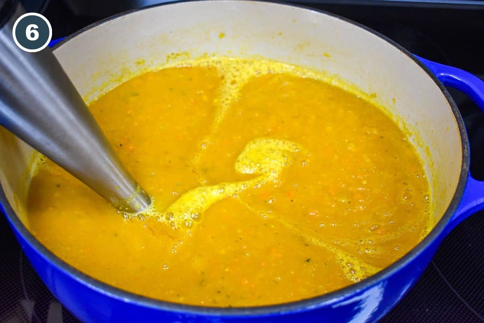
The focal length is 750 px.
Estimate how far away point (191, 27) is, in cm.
54.4
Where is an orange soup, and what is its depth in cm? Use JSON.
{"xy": [239, 188], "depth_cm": 46.7}
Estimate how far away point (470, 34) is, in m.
0.535
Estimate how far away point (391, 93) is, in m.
0.517
